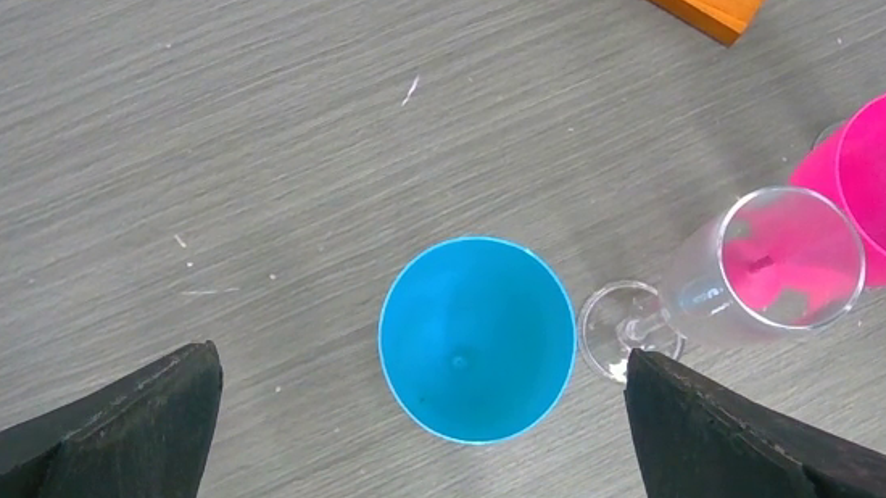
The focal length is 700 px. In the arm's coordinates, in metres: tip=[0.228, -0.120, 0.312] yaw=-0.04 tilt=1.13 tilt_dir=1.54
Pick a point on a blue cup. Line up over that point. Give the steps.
Blue cup: pixel (477, 316)
Spot straight below the gripper: (425, 426)
Error right in the image ≈ 0.028 m
Error up in the image ≈ 0.054 m
Image right, in the arm's axes = (cos(yaw), sin(yaw)) = (cos(-0.04), sin(-0.04)) = (0.999, -0.040)
Image up, in the arm's axes = (-sin(yaw), cos(yaw)) = (0.040, 0.999)
Move = error right * image right + error up * image up = 0.028 * (0.999, -0.040) + 0.054 * (0.040, 0.999) = (0.030, 0.053) m
Goal = tip + move = (0.228, -0.120) + (0.030, 0.053) = (0.258, -0.067) m
Distance to move = sqrt(0.030^2 + 0.053^2) = 0.061 m
Lined up to begin with (within 0.02 m)? 0.061 >= 0.02, so no
